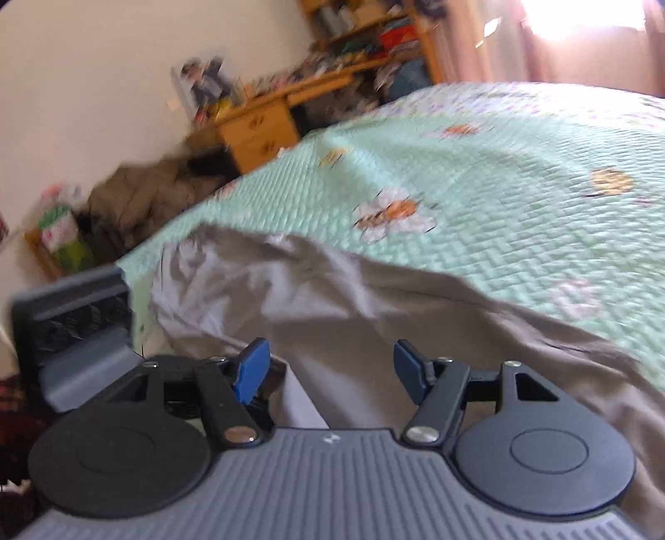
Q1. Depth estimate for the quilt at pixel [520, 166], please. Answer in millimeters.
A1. 401mm.

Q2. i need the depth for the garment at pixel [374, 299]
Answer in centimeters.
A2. 26.2cm.

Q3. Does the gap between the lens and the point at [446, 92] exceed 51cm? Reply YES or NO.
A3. YES.

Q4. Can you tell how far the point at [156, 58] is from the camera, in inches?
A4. 54.7in.

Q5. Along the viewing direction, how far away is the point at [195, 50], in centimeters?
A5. 154.5cm.

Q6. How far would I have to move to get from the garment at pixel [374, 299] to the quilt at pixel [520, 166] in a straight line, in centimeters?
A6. 34.7cm.

